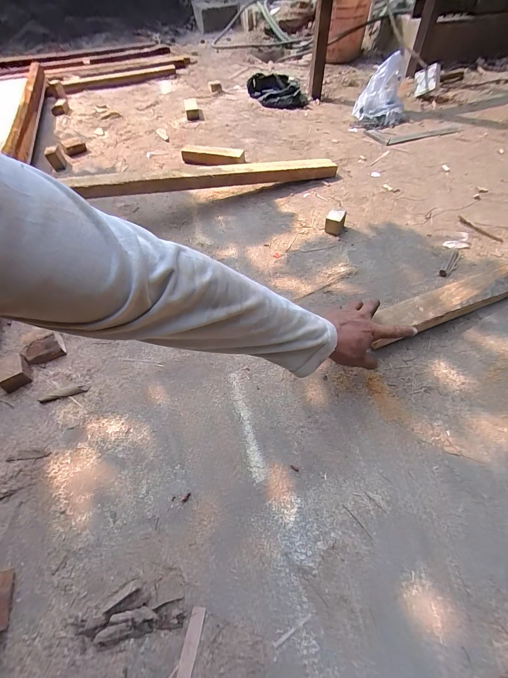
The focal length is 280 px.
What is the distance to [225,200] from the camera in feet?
2.857

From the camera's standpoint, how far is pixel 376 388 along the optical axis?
1.638 feet

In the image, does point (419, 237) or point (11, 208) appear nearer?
point (11, 208)

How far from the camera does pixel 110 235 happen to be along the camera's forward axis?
18.2cm

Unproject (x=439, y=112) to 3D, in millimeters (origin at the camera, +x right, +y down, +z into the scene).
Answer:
(790, -962, 1203)

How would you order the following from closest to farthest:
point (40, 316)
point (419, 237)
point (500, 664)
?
1. point (40, 316)
2. point (500, 664)
3. point (419, 237)

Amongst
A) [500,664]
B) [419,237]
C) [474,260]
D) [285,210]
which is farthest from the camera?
[285,210]

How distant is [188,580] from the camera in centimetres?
35.3

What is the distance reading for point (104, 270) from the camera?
177mm

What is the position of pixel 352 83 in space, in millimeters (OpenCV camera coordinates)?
(507, -1314, 1452)

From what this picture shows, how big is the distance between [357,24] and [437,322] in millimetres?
1991

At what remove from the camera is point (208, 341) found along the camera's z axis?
0.920 feet

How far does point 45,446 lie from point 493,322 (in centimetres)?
83.9

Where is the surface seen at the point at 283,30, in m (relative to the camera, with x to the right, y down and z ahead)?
(0.200, -2.062, 1.892)

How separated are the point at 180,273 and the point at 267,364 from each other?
35.1 cm

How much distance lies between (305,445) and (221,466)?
13.4 cm

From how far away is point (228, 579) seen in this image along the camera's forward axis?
0.354 metres

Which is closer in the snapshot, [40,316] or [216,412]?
[40,316]

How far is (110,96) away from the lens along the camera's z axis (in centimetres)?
144.8

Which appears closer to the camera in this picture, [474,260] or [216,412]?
[216,412]

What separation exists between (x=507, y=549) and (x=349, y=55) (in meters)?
2.403

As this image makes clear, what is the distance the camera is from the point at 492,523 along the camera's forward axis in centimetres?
37.1

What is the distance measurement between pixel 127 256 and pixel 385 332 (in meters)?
0.378
